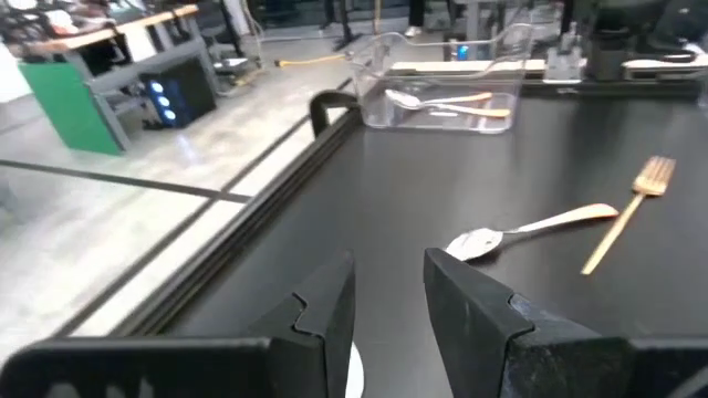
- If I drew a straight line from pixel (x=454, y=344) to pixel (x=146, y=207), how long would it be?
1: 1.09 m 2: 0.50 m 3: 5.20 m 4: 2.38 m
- 4: 2.38 m
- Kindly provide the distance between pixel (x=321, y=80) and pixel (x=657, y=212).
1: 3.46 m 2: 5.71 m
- 1: 3.46 m
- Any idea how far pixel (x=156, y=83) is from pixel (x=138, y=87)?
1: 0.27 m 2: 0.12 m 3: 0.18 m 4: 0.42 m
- 1: 0.27 m
